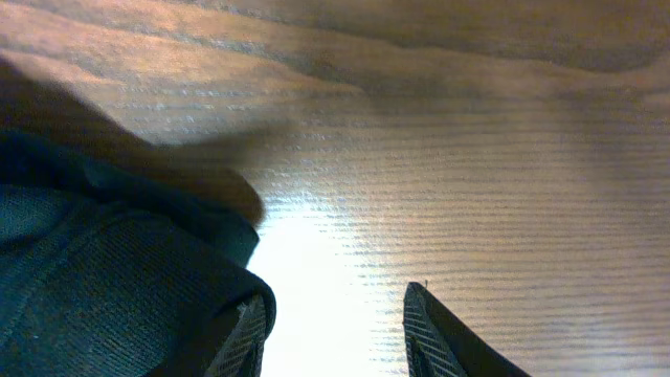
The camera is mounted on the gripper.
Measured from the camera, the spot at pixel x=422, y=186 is 16.4 cm away.
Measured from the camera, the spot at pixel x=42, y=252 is 11.2 cm away.
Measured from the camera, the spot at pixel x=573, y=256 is 17.9 cm away.
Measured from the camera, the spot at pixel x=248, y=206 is 15.9 cm away.
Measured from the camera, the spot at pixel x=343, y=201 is 16.2 cm away.
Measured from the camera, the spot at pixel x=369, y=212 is 16.4 cm away.
